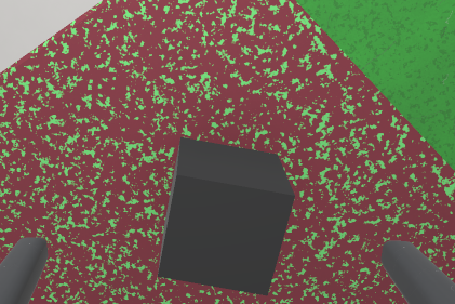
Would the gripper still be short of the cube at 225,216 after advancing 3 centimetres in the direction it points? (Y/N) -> Y.
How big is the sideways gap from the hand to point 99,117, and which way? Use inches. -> left 1.7
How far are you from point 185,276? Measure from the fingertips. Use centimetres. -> 7.8
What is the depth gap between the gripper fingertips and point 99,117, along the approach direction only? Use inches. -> 4.2
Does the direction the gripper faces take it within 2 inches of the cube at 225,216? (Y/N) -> Y.
